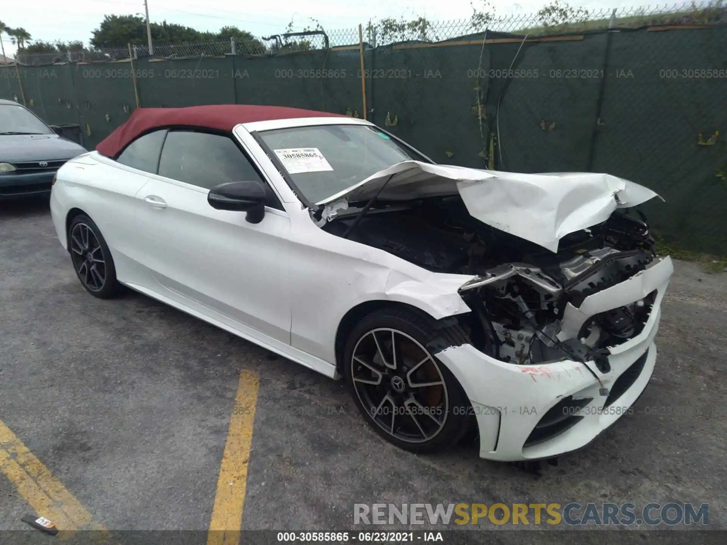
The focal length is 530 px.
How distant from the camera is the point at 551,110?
20.4ft

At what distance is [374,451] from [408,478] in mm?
250

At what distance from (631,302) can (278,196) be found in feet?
6.16

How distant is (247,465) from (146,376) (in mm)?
1162

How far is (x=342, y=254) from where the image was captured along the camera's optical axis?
8.67ft

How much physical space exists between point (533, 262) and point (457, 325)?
0.58 metres

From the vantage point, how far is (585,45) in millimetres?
5906

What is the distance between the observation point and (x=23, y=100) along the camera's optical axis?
45.5ft

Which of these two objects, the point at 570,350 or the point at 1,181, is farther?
the point at 1,181

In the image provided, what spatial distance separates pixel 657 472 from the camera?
2535 millimetres

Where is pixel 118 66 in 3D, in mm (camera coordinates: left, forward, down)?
(5060, 10914, -4269)

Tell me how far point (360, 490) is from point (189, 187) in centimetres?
217

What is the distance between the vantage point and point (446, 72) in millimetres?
6961

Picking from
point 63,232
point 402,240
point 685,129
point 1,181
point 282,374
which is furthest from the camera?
point 1,181

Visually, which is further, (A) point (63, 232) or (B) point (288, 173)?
(A) point (63, 232)

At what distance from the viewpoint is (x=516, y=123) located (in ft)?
21.4

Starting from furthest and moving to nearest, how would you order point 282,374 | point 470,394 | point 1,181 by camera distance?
point 1,181 > point 282,374 > point 470,394

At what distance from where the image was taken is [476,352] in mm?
2242

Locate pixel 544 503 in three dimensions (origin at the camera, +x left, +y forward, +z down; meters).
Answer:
(-0.81, 2.36, 1.03)

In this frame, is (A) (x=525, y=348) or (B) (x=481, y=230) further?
(B) (x=481, y=230)

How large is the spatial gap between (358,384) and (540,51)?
513 centimetres

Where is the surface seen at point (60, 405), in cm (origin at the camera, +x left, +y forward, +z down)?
(174, 303, 76)

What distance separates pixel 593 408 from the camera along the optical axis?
2402mm
